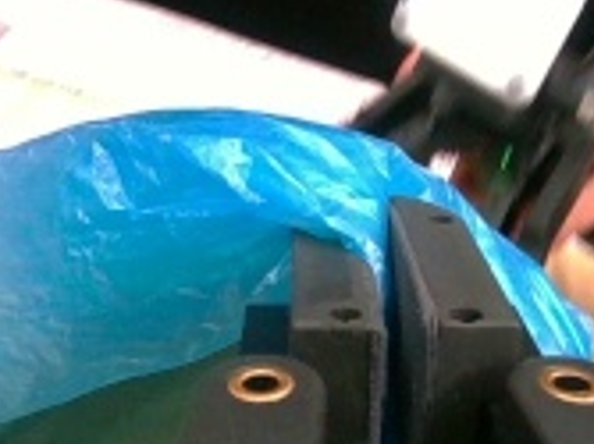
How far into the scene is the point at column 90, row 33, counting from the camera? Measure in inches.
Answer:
Its depth is about 62.7 in.
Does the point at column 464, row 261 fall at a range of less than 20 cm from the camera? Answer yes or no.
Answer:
yes
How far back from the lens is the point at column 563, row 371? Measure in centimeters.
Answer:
The camera is 7.3 cm from the point at column 563, row 371.
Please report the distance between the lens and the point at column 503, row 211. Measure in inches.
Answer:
That's 10.8 in.
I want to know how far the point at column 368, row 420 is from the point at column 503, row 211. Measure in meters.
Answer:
It comes to 0.205 m.
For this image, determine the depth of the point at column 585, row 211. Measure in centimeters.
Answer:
Its depth is about 31.6 cm.
